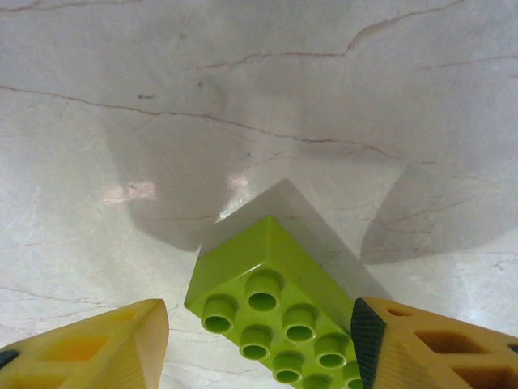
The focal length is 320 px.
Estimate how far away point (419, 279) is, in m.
0.105
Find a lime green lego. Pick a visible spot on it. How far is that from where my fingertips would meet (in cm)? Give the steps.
Where the fingertips would meet: pixel (260, 315), depth ≈ 9.3 cm
Lime green lego: pixel (260, 292), depth ≈ 8.0 cm
Ahead = object depth - fingertip depth = 8.0 - 9.3 = -1.3 cm
Right of the fingertips ≈ 0.0 cm
Down from the fingertips ≈ -1.1 cm
Straight-line distance = sqrt(ahead^2 + right^2 + down^2) = sqrt((-1.3)^2 + 0.0^2 + (-1.1)^2) = 1.7 cm
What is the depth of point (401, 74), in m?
0.072
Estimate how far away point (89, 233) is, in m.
0.104
